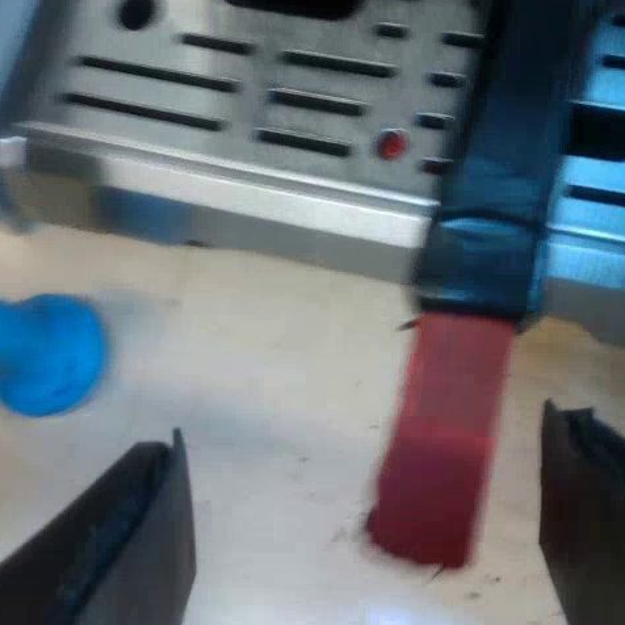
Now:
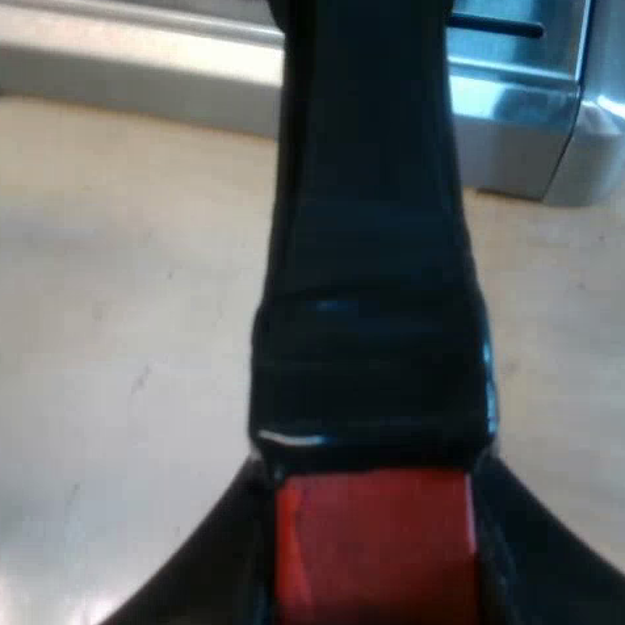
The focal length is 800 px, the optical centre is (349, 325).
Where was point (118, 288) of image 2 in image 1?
[282, 448]
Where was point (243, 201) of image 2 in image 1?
[404, 359]
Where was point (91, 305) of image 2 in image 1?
[255, 465]
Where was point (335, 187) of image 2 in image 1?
moved
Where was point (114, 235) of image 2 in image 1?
[278, 393]
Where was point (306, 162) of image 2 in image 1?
moved
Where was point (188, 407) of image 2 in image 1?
[351, 577]
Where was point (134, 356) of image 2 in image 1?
[297, 520]
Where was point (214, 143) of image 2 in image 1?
[375, 300]
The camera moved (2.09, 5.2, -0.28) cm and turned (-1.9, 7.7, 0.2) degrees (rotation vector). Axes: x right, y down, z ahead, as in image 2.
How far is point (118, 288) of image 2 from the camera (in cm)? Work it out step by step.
In image 1: (282, 448)
Lens distortion: small
With the camera's turn undone = (282, 448) rotated by (1.9, -7.7, -0.2) degrees = (173, 424)
Shift in y = 424 − 288 = 136 px
Pixels from centre = 424 − 325 = 99 px
Depth = (focal length × move down − pixels from centre × move ahead) / shift = (800 × 5.2 − 99 × (-0.28)) / 136 = (4160 − (-27.72)) / 136 = 4187.72 / 136 = 30.8 cm
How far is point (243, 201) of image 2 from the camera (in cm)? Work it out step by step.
In image 1: (404, 359)
Lens distortion: small
With the camera's turn undone = (404, 359) rotated by (1.9, -7.7, -0.2) degrees = (296, 332)
Shift in y = 332 − 201 = 131 px
Pixels from centre = 332 − 325 = 7 px
Depth = (focal length × move down − pixels from centre × move ahead) / shift = (800 × 5.2 − 7 × (-0.28)) / 131 = (4160 − (-1.96)) / 131 = 4161.96 / 131 = 31.8 cm
